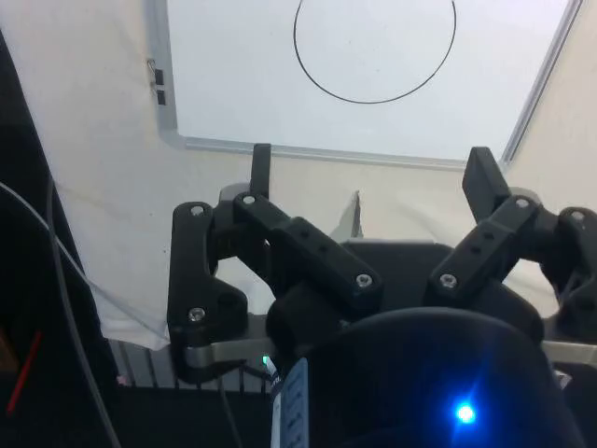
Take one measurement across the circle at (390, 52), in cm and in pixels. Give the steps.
True size ≈ 15.2 cm
Edge pixels: (295, 52), (450, 52)
Size in the image = 450 - 295 = 155 px
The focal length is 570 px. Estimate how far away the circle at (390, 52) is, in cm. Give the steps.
Distance from the camera = focal length × true size / size in the image = 570 × 15.2 / 155 = 55.9 cm
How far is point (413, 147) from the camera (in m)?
0.642
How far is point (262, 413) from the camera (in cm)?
107.3
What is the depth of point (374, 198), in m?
0.700
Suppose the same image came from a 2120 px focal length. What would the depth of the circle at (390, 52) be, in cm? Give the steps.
Distance from the camera = focal length × true size / size in the image = 2120 × 15.2 / 155 = 207.9 cm
